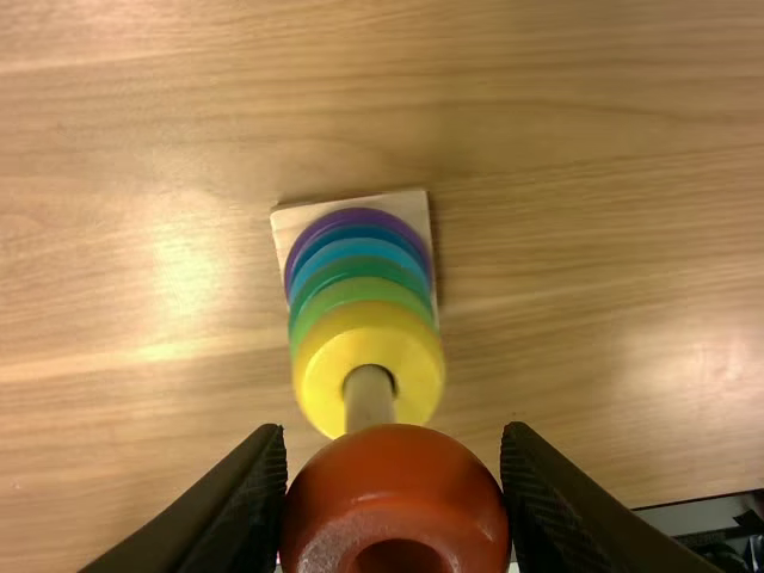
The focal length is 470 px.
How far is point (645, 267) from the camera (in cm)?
29.7
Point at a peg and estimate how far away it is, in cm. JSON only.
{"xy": [368, 400], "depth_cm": 13.0}
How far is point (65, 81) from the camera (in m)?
0.232
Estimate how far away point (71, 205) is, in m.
0.251
